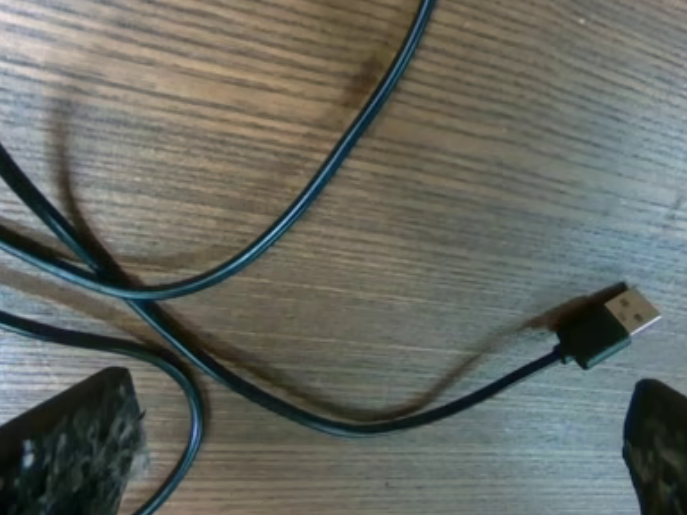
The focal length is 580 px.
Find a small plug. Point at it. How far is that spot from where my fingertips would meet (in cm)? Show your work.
Where the fingertips would meet: at (384, 403), depth ≈ 9.5 cm
Small plug: at (596, 331), depth ≈ 16.9 cm
Forward = object depth − fingertip depth = 16.9 − 9.5 = 7.4 cm
Right of the fingertips ≈ 6.1 cm
Down from the fingertips ≈ 0.5 cm
Total distance = √(forward² + right² + down²) = √(7.4² + 6.1² + 0.5²) = 9.6 cm
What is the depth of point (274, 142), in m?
0.132
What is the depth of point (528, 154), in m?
0.152
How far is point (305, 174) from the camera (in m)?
0.136
